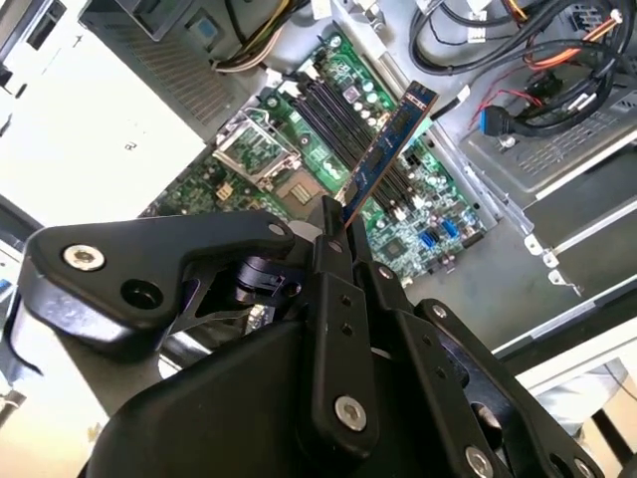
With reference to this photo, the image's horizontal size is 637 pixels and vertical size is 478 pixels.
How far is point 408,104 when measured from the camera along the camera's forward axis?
5.72 inches

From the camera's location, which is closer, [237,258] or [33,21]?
[237,258]

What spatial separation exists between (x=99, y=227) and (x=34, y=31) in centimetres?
16.6

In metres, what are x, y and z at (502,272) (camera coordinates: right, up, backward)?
(0.169, -0.031, -0.358)

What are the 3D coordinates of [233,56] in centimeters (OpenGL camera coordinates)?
(-6.7, 14.6, -31.4)

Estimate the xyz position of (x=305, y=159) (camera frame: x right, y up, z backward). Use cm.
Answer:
(-1.2, 7.3, -36.7)

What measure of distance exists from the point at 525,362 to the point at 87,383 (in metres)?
0.29

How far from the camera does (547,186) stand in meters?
0.24

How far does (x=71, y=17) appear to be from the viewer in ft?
0.59

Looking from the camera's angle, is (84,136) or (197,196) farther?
(197,196)

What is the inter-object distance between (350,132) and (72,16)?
0.22 metres

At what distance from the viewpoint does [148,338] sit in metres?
0.07

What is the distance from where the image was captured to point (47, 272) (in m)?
0.06

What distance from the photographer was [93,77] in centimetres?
20.0

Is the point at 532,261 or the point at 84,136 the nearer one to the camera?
the point at 84,136

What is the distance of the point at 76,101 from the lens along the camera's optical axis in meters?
0.21

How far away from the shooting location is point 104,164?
0.731 feet

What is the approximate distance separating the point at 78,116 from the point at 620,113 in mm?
319

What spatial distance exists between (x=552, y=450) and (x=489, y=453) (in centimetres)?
2.6

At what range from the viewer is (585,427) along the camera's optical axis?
86.7 centimetres

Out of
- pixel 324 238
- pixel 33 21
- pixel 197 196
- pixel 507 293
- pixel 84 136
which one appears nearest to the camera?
pixel 324 238

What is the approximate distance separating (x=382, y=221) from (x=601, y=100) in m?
0.20

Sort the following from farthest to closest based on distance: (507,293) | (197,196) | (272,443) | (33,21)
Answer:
(197,196) > (507,293) > (33,21) > (272,443)
